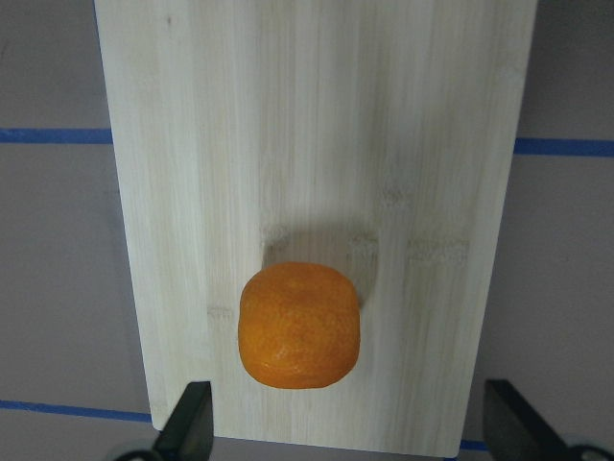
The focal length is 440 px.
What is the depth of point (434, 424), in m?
0.290
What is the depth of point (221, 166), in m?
0.234
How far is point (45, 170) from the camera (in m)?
0.272
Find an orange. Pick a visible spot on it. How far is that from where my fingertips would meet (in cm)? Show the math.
Where the fingertips would meet: pixel (343, 391), depth ≈ 16.0 cm
Orange: pixel (299, 317), depth ≈ 21.1 cm
Ahead = object depth − fingertip depth = 21.1 − 16.0 = 5.1 cm
Right of the fingertips ≈ -1.7 cm
Down from the fingertips ≈ -1.7 cm
Distance = √(ahead² + right² + down²) = √(5.1² + (-1.7)² + (-1.7)²) = 5.6 cm
